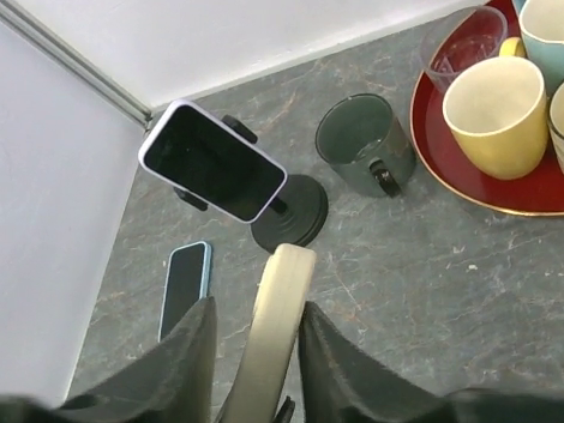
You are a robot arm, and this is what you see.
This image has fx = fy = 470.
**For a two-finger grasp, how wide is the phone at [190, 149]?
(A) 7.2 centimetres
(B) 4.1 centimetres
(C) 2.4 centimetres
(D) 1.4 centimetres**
A

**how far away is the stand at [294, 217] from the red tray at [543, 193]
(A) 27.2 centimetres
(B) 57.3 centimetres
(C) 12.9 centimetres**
A

